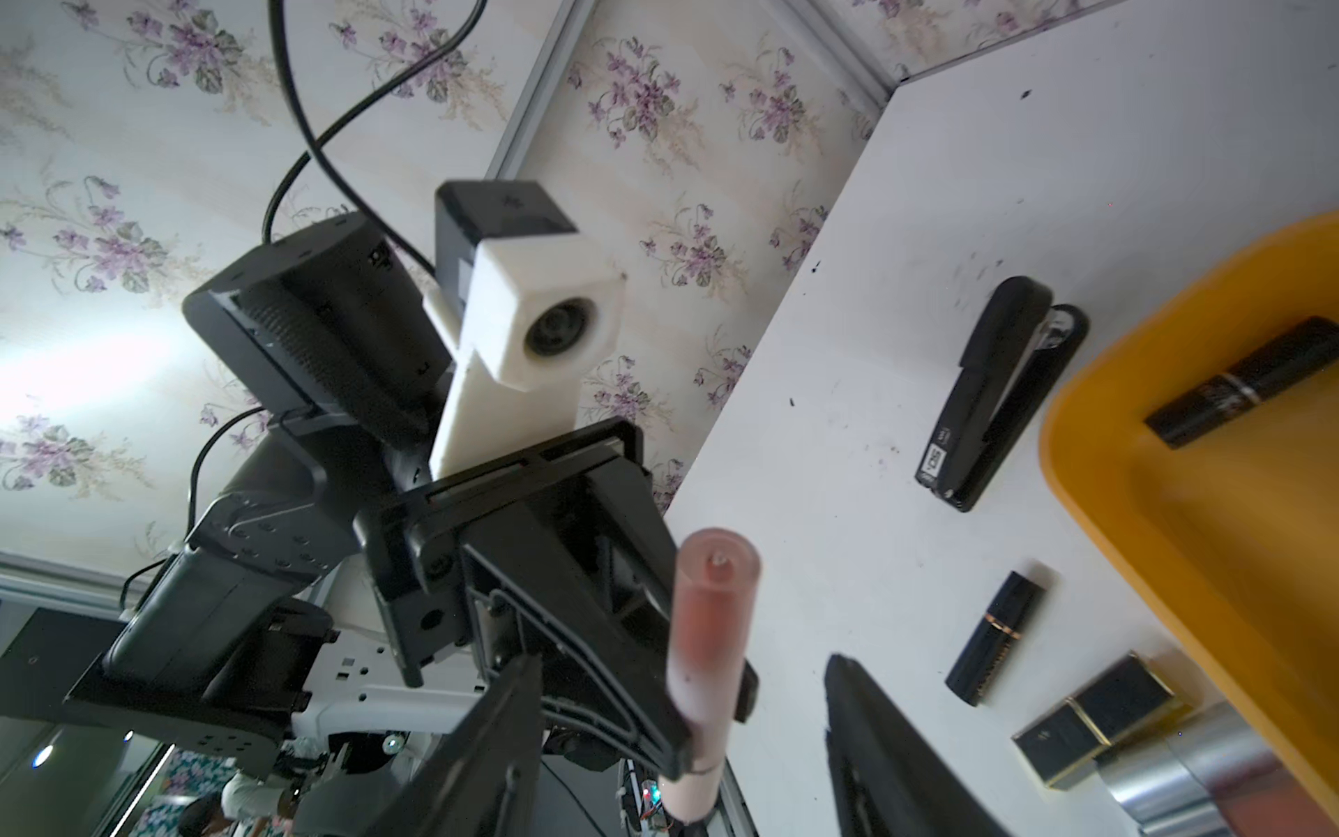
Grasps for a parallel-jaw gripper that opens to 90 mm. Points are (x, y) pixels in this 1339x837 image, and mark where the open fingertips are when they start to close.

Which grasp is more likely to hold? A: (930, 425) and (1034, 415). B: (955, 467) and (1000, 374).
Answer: A

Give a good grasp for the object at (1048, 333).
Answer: [[941, 393], [1060, 379]]

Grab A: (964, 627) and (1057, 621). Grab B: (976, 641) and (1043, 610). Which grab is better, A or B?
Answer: A

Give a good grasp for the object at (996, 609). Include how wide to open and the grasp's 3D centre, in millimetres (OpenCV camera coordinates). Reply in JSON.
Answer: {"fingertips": [[971, 619], [1031, 665]], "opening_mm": 39, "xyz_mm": [200, 129, 289]}

